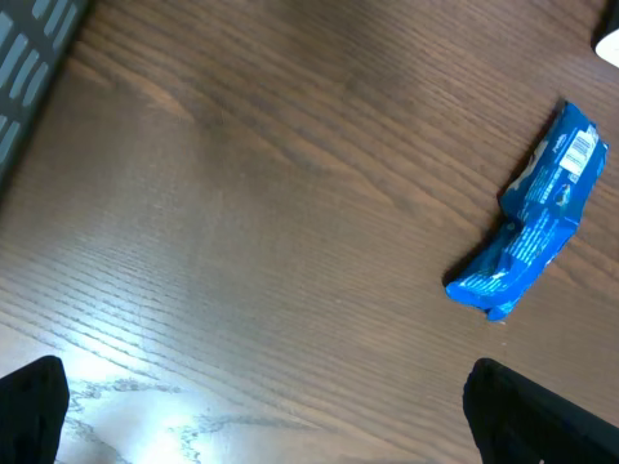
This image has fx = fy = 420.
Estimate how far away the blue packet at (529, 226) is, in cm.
31.4
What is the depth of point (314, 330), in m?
0.315
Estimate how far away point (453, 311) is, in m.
0.335
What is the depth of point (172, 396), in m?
0.299
